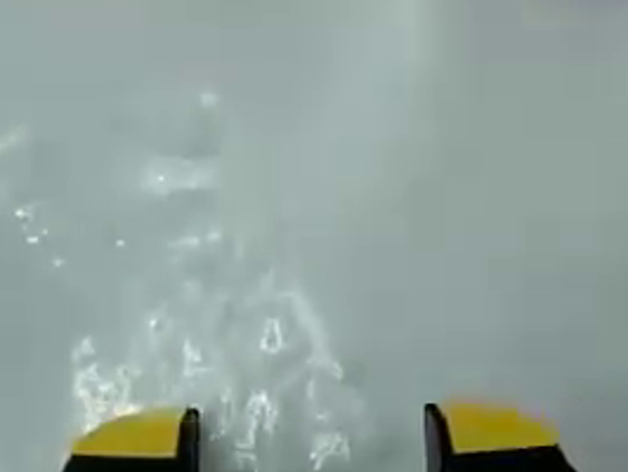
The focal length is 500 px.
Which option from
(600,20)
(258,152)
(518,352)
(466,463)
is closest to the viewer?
(466,463)

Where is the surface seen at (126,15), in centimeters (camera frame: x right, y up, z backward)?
(-11.7, 13.4, -27.0)

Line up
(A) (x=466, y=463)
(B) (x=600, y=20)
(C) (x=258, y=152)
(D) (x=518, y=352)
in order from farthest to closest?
1. (B) (x=600, y=20)
2. (C) (x=258, y=152)
3. (D) (x=518, y=352)
4. (A) (x=466, y=463)

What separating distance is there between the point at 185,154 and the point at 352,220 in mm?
74

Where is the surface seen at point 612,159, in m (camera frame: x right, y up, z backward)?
(0.145, 0.033, -0.208)

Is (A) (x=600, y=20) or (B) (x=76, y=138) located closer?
(B) (x=76, y=138)

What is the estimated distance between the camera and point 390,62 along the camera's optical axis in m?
0.244

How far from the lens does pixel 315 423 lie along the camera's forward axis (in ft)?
0.441

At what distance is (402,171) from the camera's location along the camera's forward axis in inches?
7.74

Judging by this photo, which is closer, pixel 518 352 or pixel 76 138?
pixel 518 352

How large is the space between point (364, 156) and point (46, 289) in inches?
5.22

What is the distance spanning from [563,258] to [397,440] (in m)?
0.094

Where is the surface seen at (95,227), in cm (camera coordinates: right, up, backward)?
(-8.0, 0.2, -17.1)

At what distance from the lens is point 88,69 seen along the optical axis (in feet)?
0.765

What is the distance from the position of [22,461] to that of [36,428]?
1.2 centimetres

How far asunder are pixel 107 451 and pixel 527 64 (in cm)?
27.2

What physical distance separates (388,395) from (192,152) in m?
0.123

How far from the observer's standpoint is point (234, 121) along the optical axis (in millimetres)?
210

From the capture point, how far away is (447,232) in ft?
0.585

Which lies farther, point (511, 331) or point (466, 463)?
point (511, 331)

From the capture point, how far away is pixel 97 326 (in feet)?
0.485

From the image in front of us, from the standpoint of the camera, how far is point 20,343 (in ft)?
0.462

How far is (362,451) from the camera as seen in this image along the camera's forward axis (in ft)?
0.425
